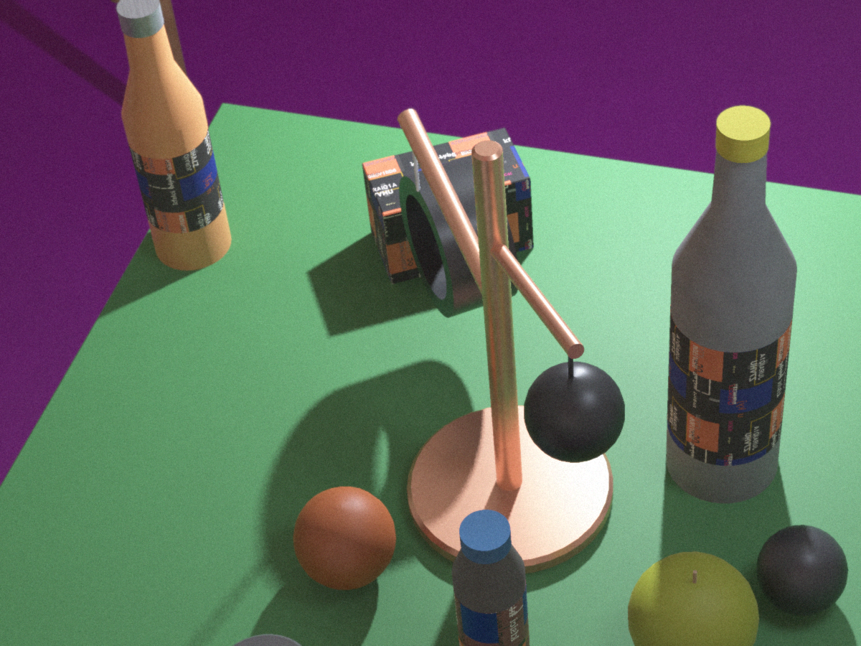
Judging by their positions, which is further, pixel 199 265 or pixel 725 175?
pixel 199 265

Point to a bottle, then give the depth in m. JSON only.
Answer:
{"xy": [489, 583], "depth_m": 1.077}

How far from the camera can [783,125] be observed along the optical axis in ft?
8.076

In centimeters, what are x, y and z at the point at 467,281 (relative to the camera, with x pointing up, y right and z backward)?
(2.8, 2.5, -123.0)

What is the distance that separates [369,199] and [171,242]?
6.14 inches

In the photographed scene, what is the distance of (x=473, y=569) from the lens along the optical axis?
107.6 cm

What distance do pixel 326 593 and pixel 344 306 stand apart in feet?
0.860

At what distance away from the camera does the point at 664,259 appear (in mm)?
1396

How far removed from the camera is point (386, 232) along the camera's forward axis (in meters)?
1.359

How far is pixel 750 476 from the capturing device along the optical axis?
3.988 ft

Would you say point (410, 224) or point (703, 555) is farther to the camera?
point (410, 224)

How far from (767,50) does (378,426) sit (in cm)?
144.3

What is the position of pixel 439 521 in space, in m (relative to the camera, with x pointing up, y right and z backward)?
(-0.132, 0.006, -1.222)

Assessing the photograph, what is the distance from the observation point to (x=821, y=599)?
3.720 ft

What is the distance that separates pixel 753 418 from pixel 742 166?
19.8 cm

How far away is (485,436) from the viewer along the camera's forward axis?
4.167ft

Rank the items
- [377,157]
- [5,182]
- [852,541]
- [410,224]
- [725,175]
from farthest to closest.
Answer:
1. [5,182]
2. [377,157]
3. [410,224]
4. [852,541]
5. [725,175]

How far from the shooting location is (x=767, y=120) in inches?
40.97
